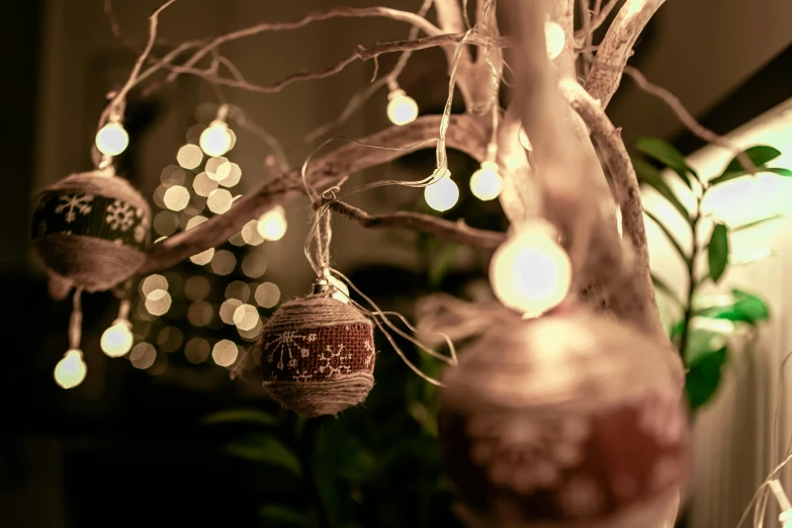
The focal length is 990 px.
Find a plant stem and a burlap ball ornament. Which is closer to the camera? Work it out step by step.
Plant stem: at (691, 275), depth ≈ 71.9 cm
Burlap ball ornament: at (563, 426), depth ≈ 32.1 cm
Compare the depths: 32.1 < 71.9
Answer: burlap ball ornament
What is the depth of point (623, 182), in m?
0.442
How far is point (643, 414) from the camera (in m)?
0.325
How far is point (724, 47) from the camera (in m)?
0.757
